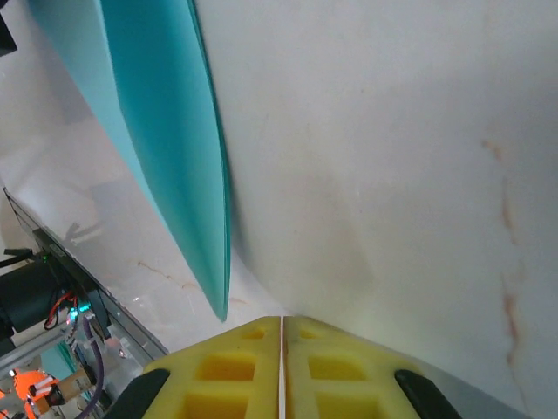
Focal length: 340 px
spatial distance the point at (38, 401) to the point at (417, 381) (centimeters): 82
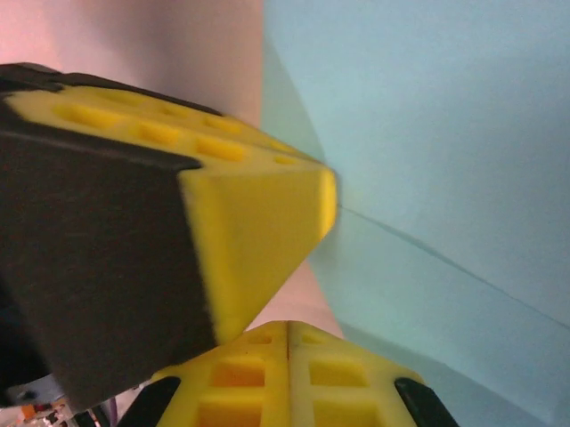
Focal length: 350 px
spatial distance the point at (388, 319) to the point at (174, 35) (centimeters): 10
